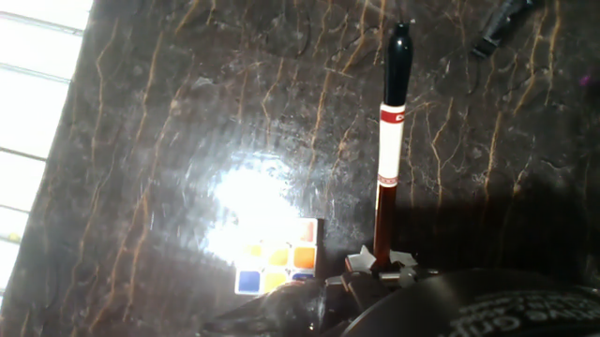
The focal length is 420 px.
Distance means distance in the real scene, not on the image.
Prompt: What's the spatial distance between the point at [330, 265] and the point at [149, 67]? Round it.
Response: 23 cm

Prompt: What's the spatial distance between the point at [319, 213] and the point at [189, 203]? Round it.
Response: 11 cm

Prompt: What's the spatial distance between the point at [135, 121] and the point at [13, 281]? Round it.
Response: 16 cm

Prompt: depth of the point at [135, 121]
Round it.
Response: 36 cm

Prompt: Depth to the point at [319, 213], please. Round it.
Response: 35 cm

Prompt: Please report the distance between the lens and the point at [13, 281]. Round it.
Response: 35 cm

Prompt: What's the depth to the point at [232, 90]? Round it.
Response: 36 cm

